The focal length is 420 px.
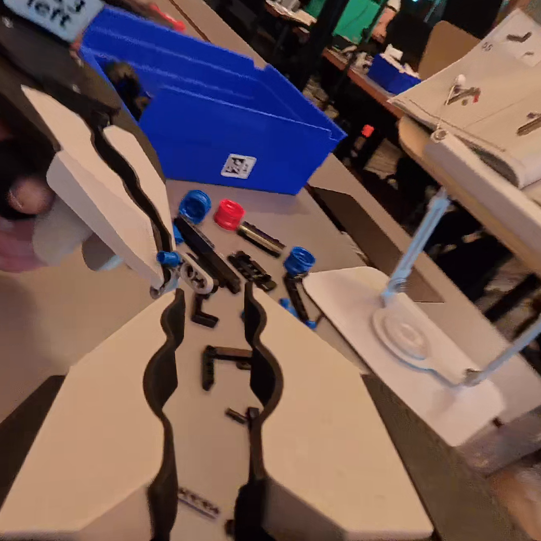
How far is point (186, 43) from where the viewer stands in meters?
0.619

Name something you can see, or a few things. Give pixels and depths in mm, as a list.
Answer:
- open instruction booklet (526, 104): 415 mm
- white stand (412, 331): 488 mm
- small white code sticker (237, 166): 551 mm
- blue bin (229, 126): 495 mm
- blue pin (167, 258): 162 mm

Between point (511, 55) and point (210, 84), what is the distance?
0.388 meters

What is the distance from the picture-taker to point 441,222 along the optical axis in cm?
244.8

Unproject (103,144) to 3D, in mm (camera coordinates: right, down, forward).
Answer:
(-82, -59, 202)

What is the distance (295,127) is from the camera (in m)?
0.548

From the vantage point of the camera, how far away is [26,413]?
0.073m

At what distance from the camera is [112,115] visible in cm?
23.1

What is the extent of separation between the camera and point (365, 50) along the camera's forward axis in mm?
2554

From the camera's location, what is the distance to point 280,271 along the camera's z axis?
1.552 ft

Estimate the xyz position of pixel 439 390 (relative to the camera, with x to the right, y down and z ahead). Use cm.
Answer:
(16.8, 12.7, 44.2)

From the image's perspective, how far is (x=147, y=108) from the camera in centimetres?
42.9
